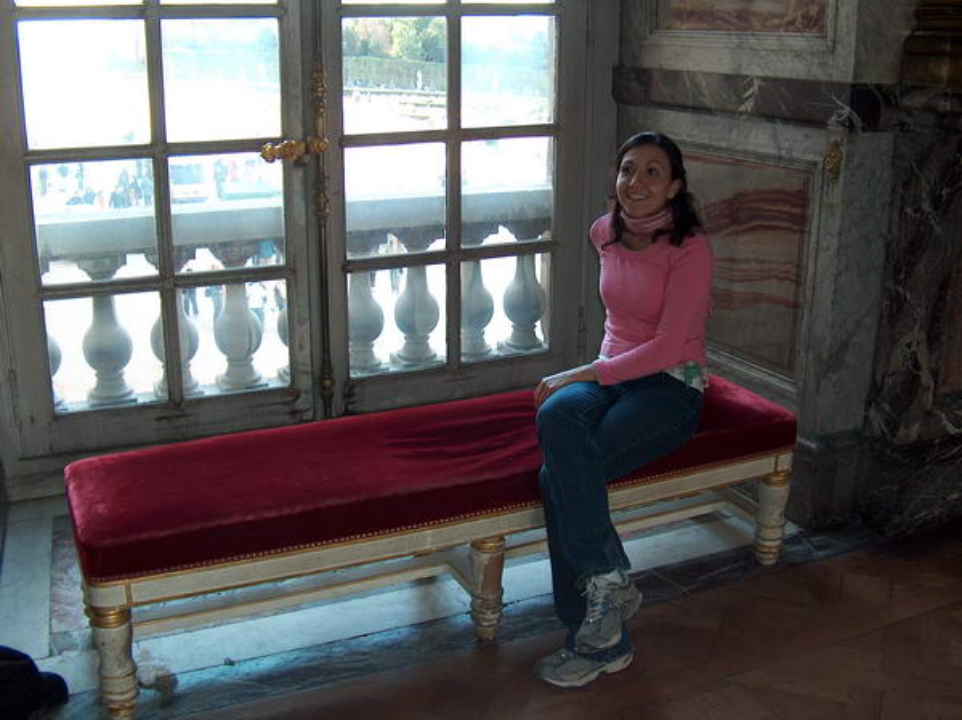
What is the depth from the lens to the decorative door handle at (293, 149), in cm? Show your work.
Edge pixels: (259, 154), (328, 145)
True span across the view ≈ 24.7 cm
Span in the image = sqrt((328 - 259)^2 + (154 - 145)^2) = 70 px
Focal length ≈ 1030 px
Distance = focal length * true span / span in the image = 1030 * 24.7 / 70 = 363.4 cm
